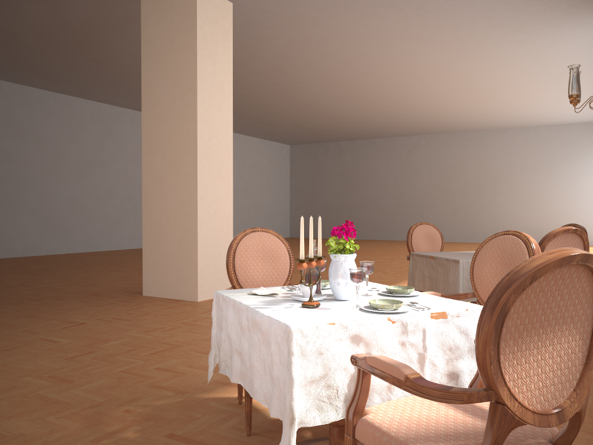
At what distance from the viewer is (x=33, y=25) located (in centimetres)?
818

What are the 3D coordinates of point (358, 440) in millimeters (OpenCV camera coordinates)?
(177, 600, 1459)

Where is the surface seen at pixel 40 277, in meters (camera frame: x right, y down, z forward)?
(-4.06, 0.77, 8.15)

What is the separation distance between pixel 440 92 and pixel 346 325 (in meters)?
12.1

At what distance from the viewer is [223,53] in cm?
622

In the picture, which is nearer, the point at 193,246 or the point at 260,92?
the point at 193,246

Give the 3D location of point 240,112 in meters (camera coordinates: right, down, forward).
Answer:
(-1.64, -3.42, 15.06)

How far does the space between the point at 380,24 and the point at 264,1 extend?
1962 mm

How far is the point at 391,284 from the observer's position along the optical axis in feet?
24.1

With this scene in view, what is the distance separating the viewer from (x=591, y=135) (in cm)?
1653

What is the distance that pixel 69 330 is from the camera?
4.43 meters

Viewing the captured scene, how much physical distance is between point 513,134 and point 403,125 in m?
3.90

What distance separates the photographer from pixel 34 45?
30.0ft

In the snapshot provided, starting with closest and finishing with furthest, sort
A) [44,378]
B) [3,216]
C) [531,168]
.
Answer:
[44,378] < [3,216] < [531,168]

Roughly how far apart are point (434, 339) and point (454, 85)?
11.3m

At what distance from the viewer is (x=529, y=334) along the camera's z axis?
1.16 meters

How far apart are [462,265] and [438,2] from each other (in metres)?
5.01

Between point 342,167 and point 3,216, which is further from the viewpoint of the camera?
point 342,167

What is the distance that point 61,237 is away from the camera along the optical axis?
12.9 meters

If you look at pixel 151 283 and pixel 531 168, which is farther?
pixel 531 168

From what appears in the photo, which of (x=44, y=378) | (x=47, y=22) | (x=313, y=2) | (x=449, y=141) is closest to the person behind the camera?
(x=44, y=378)

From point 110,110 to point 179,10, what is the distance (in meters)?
9.03

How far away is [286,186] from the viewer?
22.1 meters
